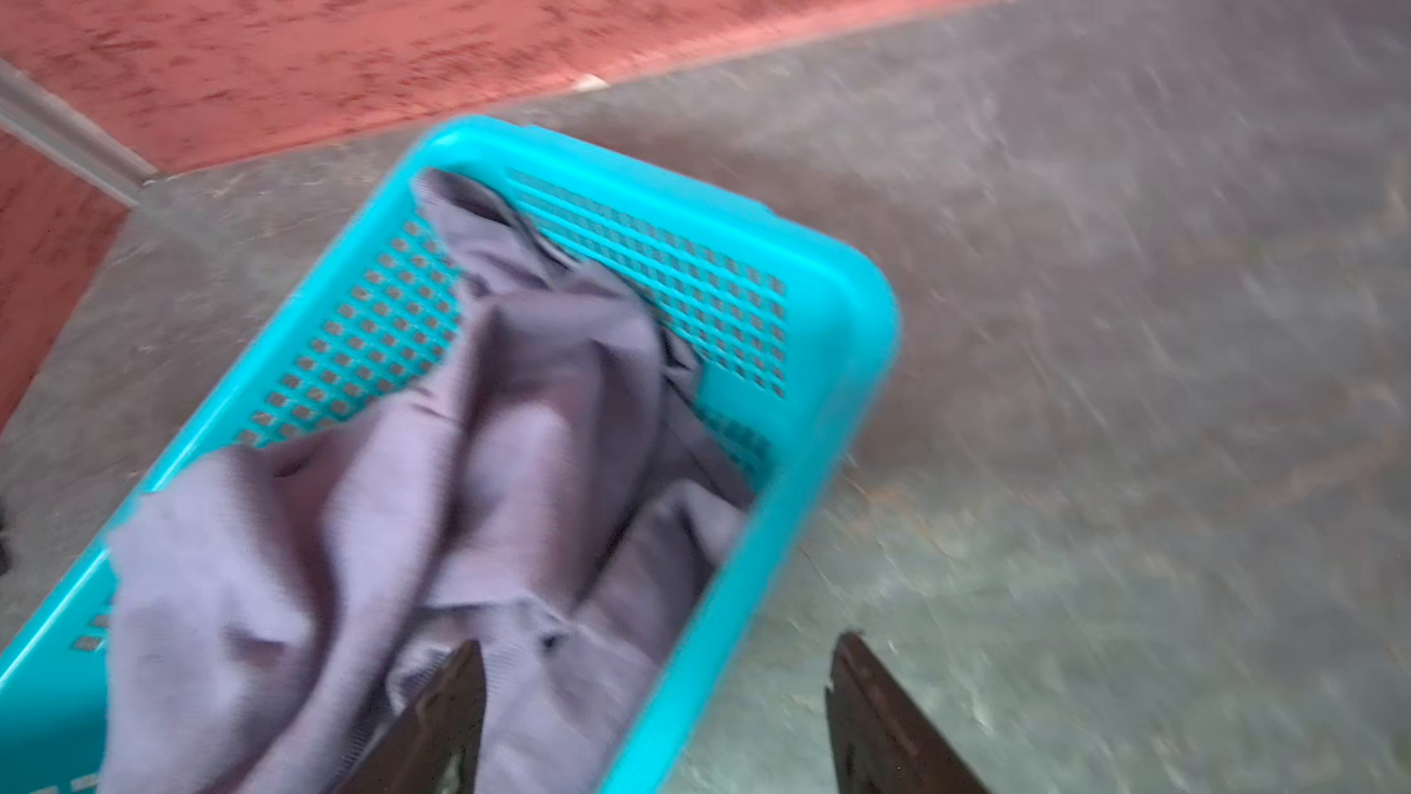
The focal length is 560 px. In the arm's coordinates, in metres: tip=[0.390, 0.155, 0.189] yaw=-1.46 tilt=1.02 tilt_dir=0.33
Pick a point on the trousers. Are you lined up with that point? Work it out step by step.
Trousers: at (377, 559)
Where the gripper would land if lowered straight down: (795, 695)
Gap right in the picture ≈ -0.128 m
Gap up in the picture ≈ 0.037 m
Picture right, in the arm's axes = (cos(yaw), sin(yaw)) = (cos(-1.46), sin(-1.46)) = (0.111, -0.994)
Picture up, in the arm's axes = (-sin(yaw), cos(yaw)) = (0.994, 0.111)
Move = gap right × picture right + gap up × picture up = -0.128 × (0.111, -0.994) + 0.037 × (0.994, 0.111) = (0.023, 0.131) m
New position = tip + move = (0.390, 0.155) + (0.023, 0.131) = (0.413, 0.286) m
Length of the move = √(0.023² + 0.131²) = 0.133 m
Lined up (within 0.02 m)? 0.133 ≥ 0.02, so no
